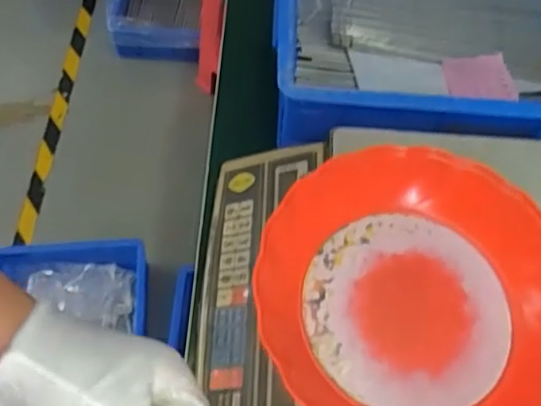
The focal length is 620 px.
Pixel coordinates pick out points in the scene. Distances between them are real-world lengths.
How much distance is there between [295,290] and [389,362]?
78 millimetres

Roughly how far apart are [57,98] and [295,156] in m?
1.050

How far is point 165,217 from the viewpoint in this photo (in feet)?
5.414

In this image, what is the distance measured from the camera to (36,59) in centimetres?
165.1

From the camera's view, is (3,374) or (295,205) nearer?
(3,374)

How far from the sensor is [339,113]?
0.551 meters

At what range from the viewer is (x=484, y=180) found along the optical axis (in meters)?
0.440

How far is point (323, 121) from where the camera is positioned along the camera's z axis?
566 mm

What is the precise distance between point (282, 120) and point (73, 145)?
3.882 feet

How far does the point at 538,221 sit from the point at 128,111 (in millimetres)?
1298

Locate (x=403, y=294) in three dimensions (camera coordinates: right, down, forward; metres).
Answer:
(0.094, 0.063, 0.439)

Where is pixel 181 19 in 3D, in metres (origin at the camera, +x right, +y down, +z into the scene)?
(-0.211, -0.437, 1.429)

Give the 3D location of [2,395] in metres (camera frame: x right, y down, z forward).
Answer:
(-0.115, 0.082, 0.275)

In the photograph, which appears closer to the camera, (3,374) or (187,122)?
(3,374)

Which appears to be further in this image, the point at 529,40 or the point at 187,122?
the point at 187,122

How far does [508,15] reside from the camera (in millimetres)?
663

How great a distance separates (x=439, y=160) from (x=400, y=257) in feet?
0.250

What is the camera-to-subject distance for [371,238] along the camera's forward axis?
0.464 m

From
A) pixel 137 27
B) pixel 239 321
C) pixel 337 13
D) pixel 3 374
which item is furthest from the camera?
pixel 137 27

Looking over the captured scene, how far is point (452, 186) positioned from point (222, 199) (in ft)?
0.684

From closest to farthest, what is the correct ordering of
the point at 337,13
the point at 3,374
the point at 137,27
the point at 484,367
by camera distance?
1. the point at 3,374
2. the point at 484,367
3. the point at 337,13
4. the point at 137,27

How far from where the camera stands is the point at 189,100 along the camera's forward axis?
1.505 m

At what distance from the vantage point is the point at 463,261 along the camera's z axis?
0.455 metres
